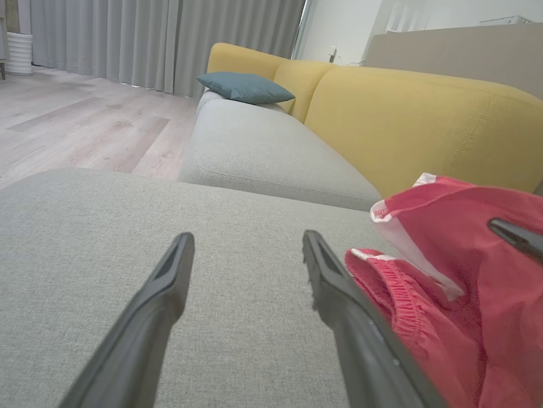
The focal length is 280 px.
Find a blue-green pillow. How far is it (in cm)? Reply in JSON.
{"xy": [248, 88], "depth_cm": 165.9}
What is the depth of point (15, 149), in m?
1.243
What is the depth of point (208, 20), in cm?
318.1
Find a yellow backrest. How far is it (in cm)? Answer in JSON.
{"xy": [411, 123], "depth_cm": 77.4}
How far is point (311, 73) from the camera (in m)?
1.700
